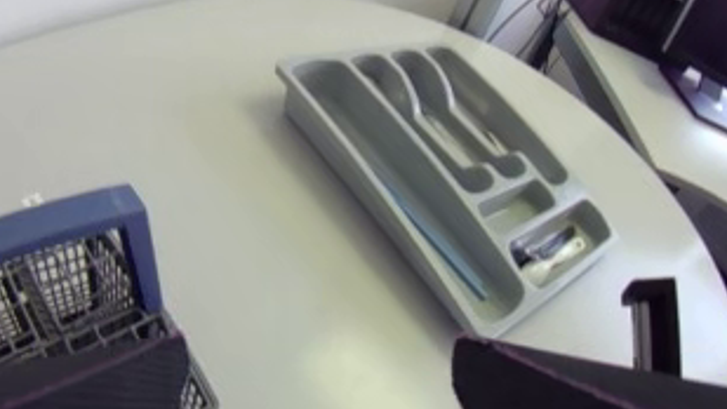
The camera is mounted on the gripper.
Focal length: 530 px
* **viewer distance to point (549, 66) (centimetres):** 144.7
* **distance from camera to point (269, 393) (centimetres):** 37.4
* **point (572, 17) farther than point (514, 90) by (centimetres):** 40.7
